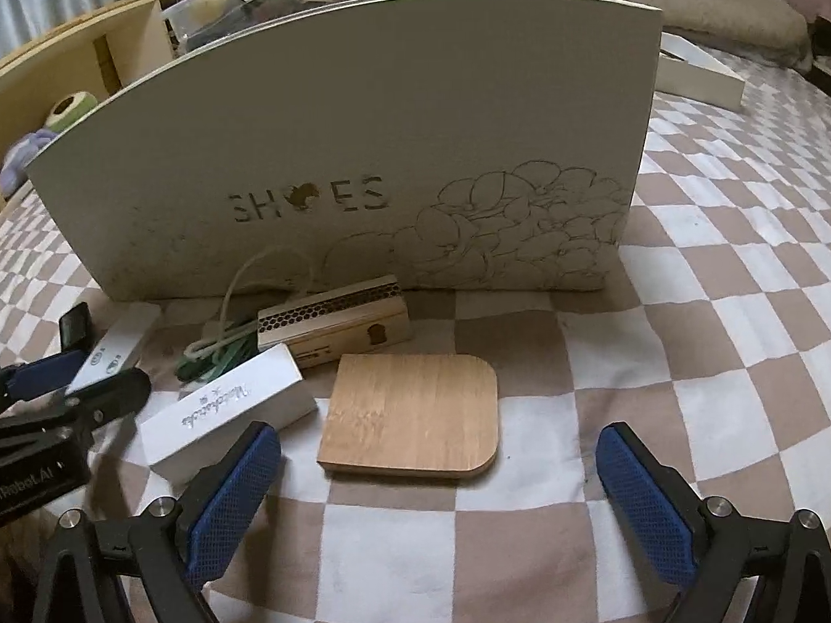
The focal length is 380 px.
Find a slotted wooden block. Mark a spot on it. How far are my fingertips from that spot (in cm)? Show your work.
Where the fingertips would meet: pixel (443, 421), depth ≈ 12.9 cm
Slotted wooden block: pixel (404, 414), depth ≈ 11.5 cm
Ahead = object depth - fingertip depth = 11.5 - 12.9 = -1.4 cm
Right of the fingertips ≈ -1.2 cm
Down from the fingertips ≈ -0.6 cm
Total distance = sqrt(ahead^2 + right^2 + down^2) = sqrt((-1.4)^2 + (-1.2)^2 + (-0.6)^2) = 1.9 cm
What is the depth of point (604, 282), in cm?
15.1
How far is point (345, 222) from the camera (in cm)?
13.5
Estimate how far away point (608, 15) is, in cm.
7.2
